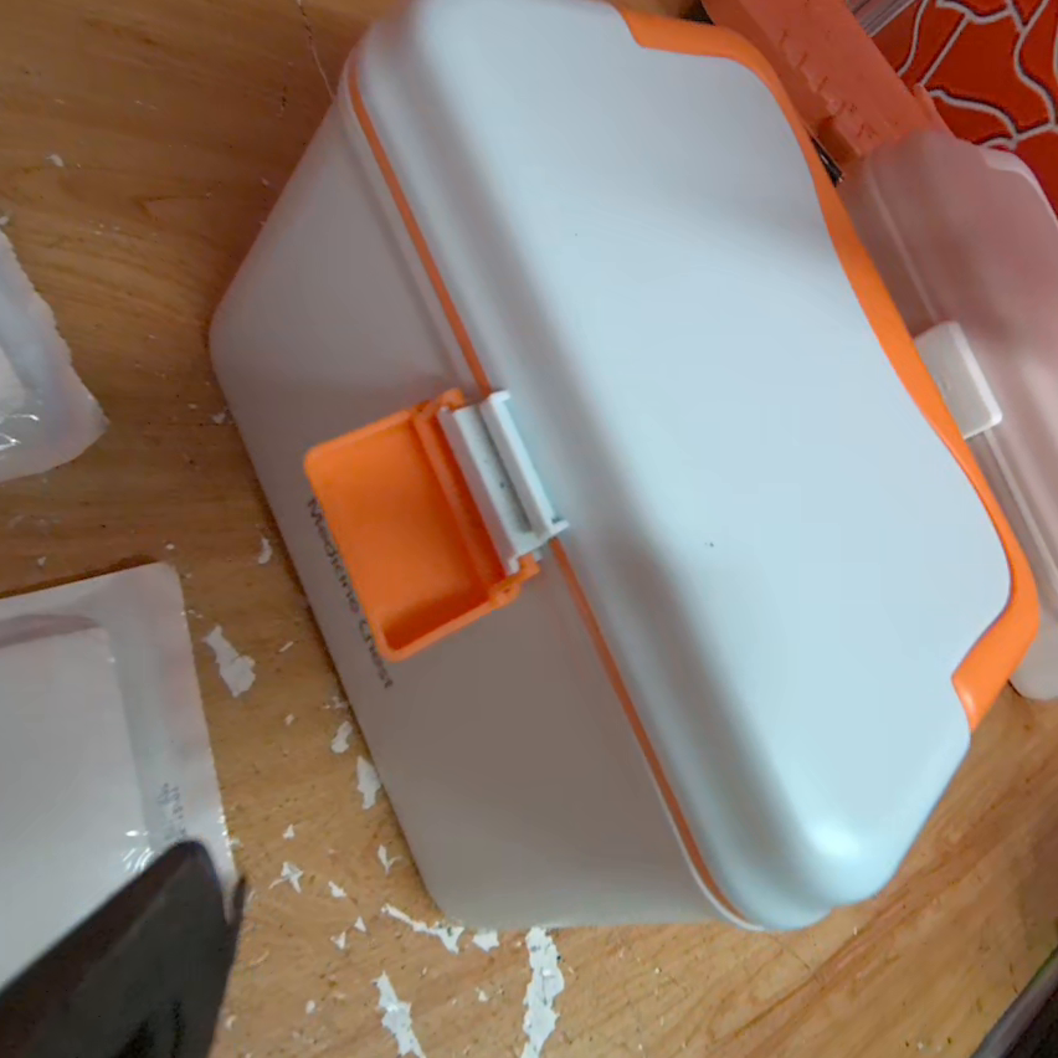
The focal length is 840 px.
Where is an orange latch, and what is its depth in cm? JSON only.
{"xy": [388, 483], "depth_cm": 17.9}
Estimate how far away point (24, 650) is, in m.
0.209
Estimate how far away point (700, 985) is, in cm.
30.5
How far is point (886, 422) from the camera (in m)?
0.232
